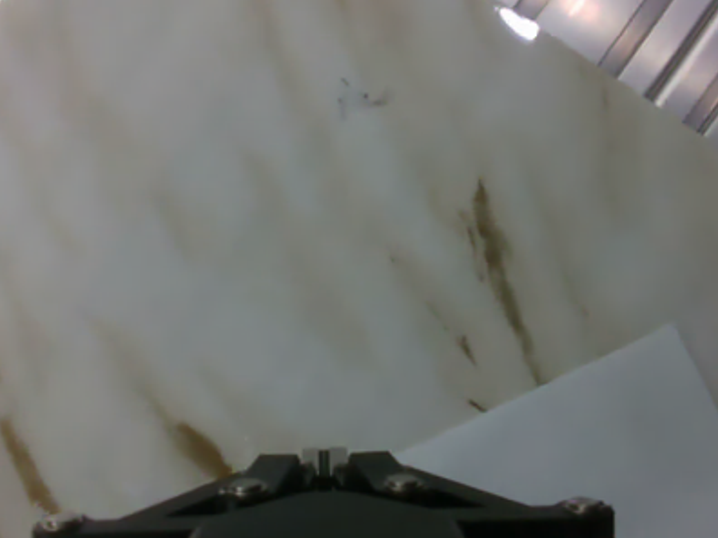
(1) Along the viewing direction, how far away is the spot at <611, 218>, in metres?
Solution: 0.325 metres
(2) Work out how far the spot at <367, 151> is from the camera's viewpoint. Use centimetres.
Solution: 32.7 centimetres
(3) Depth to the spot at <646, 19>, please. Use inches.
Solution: 12.7 inches
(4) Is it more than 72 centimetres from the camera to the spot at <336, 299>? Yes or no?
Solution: No
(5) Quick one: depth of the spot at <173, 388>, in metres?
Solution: 0.336 metres
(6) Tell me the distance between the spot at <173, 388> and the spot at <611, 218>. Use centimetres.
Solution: 18.9 centimetres
